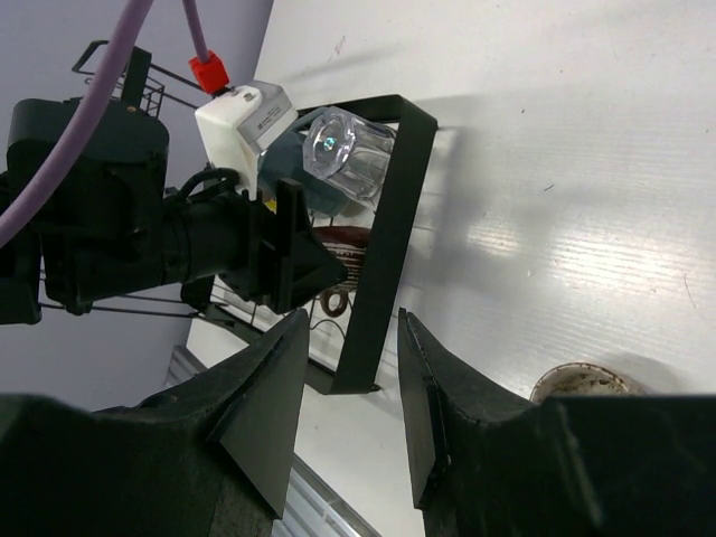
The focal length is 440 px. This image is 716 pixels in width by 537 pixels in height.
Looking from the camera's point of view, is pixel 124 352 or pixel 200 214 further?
pixel 124 352

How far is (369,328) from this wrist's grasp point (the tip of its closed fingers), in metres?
0.261

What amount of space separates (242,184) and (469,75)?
10.43 inches

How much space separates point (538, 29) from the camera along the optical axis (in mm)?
385

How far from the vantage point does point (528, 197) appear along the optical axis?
0.367m

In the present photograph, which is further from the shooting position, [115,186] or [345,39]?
[345,39]

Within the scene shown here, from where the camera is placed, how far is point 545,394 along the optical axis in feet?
0.993

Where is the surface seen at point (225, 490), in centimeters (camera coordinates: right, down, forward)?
(-2.2, 3.5, 6.8)

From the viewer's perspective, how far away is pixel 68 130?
0.528 feet

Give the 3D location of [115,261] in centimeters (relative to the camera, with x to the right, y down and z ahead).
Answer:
(-14.6, -0.3, 25.4)

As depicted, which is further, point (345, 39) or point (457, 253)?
point (345, 39)

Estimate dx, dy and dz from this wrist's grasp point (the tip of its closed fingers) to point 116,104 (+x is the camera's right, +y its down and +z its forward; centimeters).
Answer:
(-12.8, -10.5, 8.3)

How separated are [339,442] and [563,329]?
0.903 feet

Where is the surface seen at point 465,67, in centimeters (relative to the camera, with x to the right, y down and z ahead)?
(10.0, -19.9, 43.9)

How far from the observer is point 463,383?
0.084 meters

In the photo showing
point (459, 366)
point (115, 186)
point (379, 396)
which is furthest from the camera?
point (379, 396)

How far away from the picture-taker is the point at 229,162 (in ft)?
0.968

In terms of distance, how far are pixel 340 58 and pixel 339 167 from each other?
0.298m

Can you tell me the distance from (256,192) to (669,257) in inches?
10.93

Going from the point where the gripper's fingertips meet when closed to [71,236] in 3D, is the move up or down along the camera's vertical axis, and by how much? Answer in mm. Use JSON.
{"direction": "up", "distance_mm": 34}

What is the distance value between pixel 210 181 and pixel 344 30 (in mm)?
404

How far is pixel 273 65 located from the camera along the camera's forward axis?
2.437ft

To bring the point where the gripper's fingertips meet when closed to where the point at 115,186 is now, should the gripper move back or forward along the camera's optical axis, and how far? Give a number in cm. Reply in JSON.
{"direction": "forward", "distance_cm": 6.8}

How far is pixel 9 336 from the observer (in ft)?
2.164

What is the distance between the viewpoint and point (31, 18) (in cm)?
61.1

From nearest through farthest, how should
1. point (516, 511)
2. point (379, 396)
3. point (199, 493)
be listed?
point (516, 511) < point (199, 493) < point (379, 396)

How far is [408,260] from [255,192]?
7.87 inches
